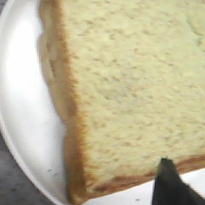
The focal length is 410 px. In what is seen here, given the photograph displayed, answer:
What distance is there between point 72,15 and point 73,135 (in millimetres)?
63

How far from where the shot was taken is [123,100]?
21.2 cm

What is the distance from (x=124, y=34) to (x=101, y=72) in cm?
2.7

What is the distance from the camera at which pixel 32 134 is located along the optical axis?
22.6cm

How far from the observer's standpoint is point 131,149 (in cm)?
20.6

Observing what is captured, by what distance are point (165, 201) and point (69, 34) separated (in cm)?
12.6

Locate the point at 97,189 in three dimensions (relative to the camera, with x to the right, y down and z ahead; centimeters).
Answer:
(-0.2, 4.1, 19.5)

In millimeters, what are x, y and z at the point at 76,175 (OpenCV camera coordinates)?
(-13, 37, 205)

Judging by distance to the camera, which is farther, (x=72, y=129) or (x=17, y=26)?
(x=17, y=26)

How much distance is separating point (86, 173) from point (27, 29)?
9.9 centimetres

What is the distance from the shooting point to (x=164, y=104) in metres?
0.22

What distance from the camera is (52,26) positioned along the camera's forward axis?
22.1 cm

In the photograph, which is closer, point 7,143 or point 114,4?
point 7,143

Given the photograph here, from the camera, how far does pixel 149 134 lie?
0.21 meters

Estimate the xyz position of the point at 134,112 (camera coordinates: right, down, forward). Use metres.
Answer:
(0.016, 0.005, 0.212)

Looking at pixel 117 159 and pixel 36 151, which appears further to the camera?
pixel 36 151

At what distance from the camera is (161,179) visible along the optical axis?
0.11m

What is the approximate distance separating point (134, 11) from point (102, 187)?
0.10 metres

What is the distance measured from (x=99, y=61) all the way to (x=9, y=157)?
0.235 ft

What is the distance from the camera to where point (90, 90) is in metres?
0.21

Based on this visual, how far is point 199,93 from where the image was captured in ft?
0.76
